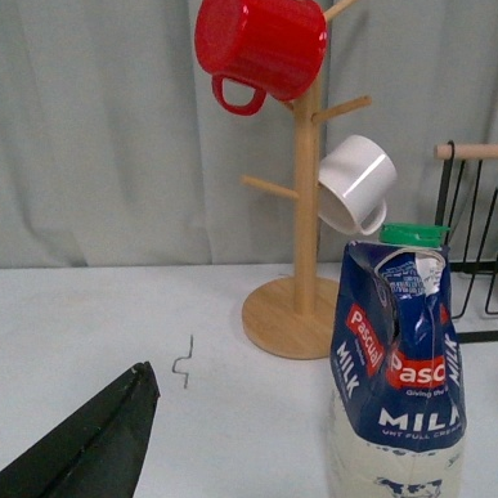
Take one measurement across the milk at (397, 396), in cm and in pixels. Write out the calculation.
Physical span: about 7.4 cm
Edge pixels: (332, 394), (465, 399)
Apparent span = sqrt((465 - 332)^2 + (399 - 394)^2) = 133 px
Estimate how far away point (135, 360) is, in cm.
47.0
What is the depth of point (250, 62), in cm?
33.8
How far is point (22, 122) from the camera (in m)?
0.484
